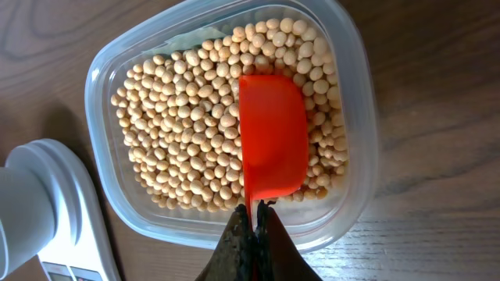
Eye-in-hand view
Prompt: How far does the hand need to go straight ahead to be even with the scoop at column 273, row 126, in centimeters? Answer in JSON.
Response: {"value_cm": 2.9}

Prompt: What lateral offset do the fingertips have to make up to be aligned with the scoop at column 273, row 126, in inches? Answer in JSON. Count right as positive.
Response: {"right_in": 0.4}

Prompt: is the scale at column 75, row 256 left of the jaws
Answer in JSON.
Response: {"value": true}

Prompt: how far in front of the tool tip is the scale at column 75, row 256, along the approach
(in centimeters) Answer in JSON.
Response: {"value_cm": 14.6}

